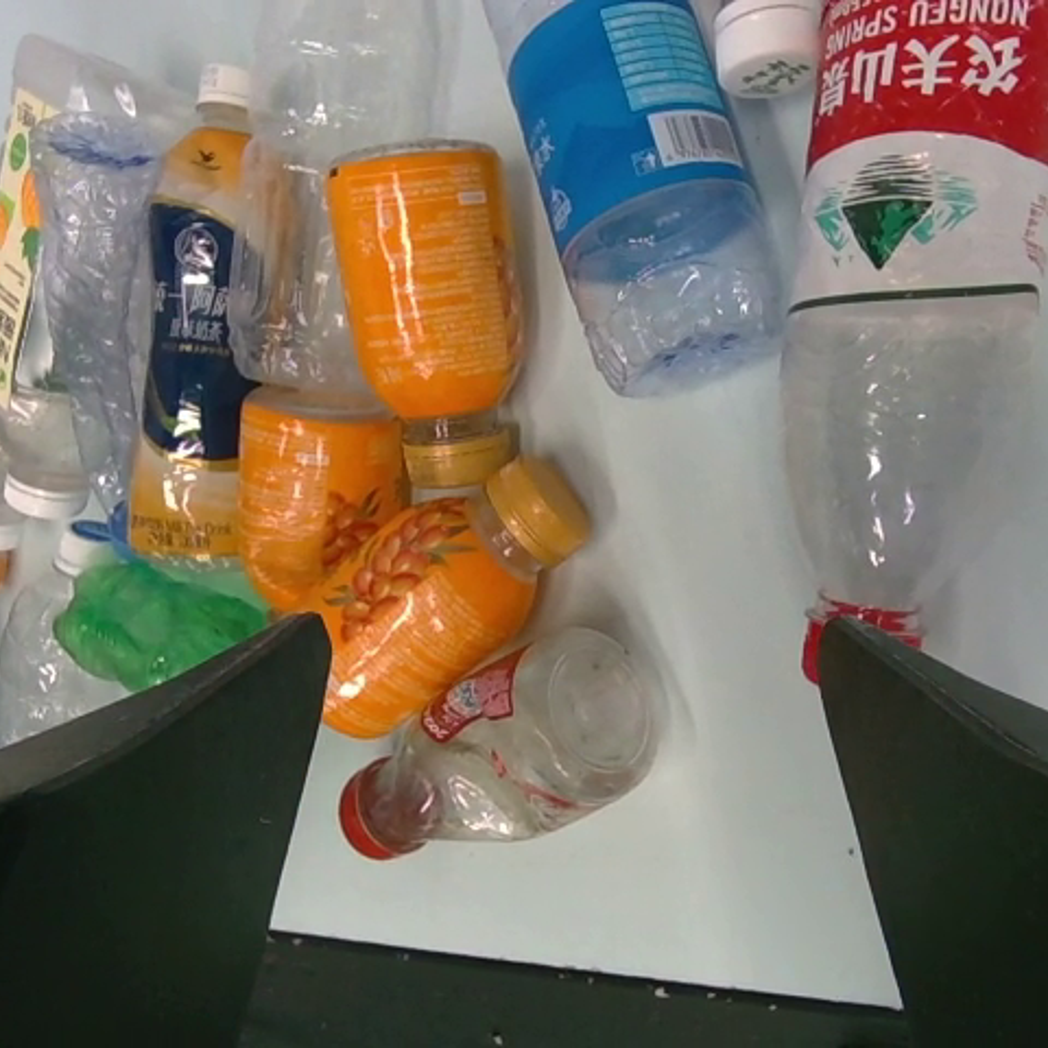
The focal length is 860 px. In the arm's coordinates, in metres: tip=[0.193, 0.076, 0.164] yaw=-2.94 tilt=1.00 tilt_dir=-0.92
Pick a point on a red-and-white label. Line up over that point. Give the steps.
Red-and-white label: at (944, 97)
Going straight down, the gripper lands at: (837, 570)
Offset right in the picture ≈ 0.045 m
Offset up in the picture ≈ 0.113 m
Picture right, in the arm's axes = (cos(yaw), sin(yaw)) = (cos(-2.94), sin(-2.94)) = (-0.980, -0.200)
Picture up, in the arm's axes = (-sin(yaw), cos(yaw)) = (0.200, -0.980)
Move = offset right · picture right + offset up · picture up = 0.045 · (-0.980, -0.200) + 0.113 · (0.200, -0.980) = (-0.021, -0.120) m
Target = tip + move = (0.193, 0.076) + (-0.021, -0.120) = (0.172, -0.044) m
Distance to move = √((-0.021)² + (-0.120)²) = 0.122 m
Lined up to begin with (within 0.02 m)? 0.122 ≥ 0.02, so no
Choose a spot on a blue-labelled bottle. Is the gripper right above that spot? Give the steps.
Blue-labelled bottle: at (647, 191)
Going straight down, the gripper lands at: (837, 570)
Offset right in the picture ≈ -0.033 m
Offset up in the picture ≈ 0.109 m
Picture right, in the arm's axes = (cos(yaw), sin(yaw)) = (cos(-2.94), sin(-2.94)) = (-0.980, -0.200)
Picture up, in the arm's axes = (-sin(yaw), cos(yaw)) = (0.200, -0.980)
Move = offset right · picture right + offset up · picture up = -0.033 · (-0.980, -0.200) + 0.109 · (0.200, -0.980) = (0.054, -0.100) m
Target = tip + move = (0.193, 0.076) + (0.054, -0.100) = (0.247, -0.024) m
Distance to move = √(0.054² + (-0.100)²) = 0.114 m
Lined up (within 0.02 m)? 0.114 ≥ 0.02, so no
